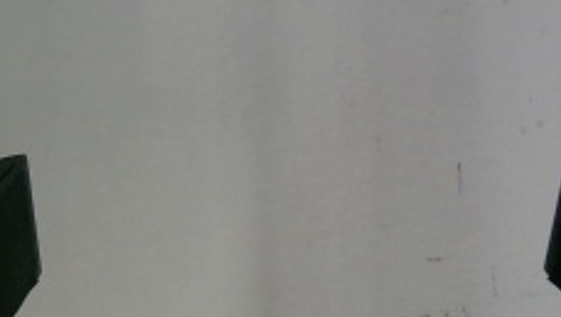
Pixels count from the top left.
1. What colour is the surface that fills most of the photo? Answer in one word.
Grey
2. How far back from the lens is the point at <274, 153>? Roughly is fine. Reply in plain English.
The camera is 10 in from the point at <274, 153>.
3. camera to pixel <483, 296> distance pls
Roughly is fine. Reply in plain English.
10 in from the camera.
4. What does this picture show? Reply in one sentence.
It shows a plain, pale surface with a few marks, with parts of two dark gripper fingers at the left and right edges.
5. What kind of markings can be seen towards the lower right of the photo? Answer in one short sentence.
There are a few small, dark scuffs and specks.
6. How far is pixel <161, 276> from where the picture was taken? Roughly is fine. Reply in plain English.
Its depth is about 10 in.
